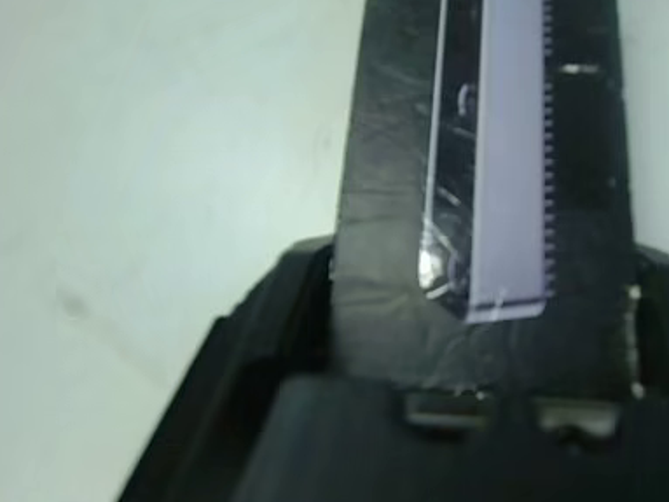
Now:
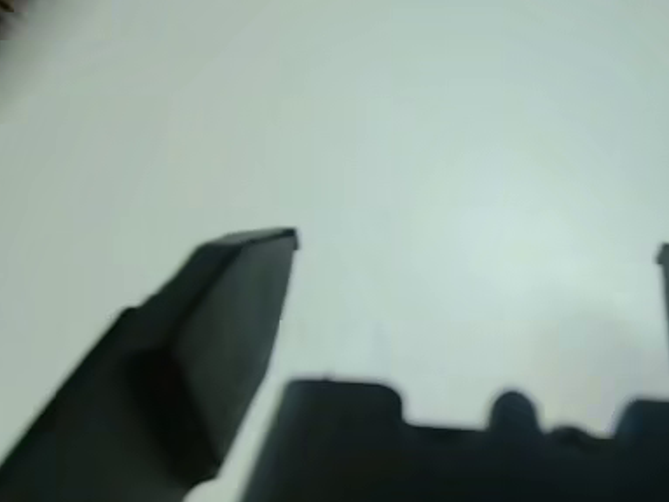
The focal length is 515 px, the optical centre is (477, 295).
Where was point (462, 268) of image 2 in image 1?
[225, 177]
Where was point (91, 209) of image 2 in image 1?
out of view
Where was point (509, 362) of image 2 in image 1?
hidden
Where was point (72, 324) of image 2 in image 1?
out of view
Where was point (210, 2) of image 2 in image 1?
out of view
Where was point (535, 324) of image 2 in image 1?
hidden
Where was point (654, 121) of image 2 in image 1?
hidden
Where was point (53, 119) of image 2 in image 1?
out of view
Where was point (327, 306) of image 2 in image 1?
out of view
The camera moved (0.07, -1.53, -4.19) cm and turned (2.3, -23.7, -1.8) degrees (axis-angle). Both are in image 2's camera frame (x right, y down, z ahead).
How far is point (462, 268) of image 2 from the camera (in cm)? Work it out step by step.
Match in image 1: (225, 177)
Lens distortion: small
With the camera's turn undone = (225, 177) rotated by (-2.3, 23.7, 1.8) degrees = (460, 206)
Parallax in y = 206 − 268 = -62 px
Pixels from centre = 206 − 295 = -89 px
Depth = (focal length × move down − pixels from centre × move ahead) ÷ parallax = (515 × (-1.53) − (-89) × (-4.19)) ÷ (-62) = (-787.95 − 372.91) ÷ (-62) = -1160.86 ÷ (-62) = 18.7 cm
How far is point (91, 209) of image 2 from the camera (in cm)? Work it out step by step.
Match in image 1: out of view, so can't triangulate
Depth ≈ 27.6 cm
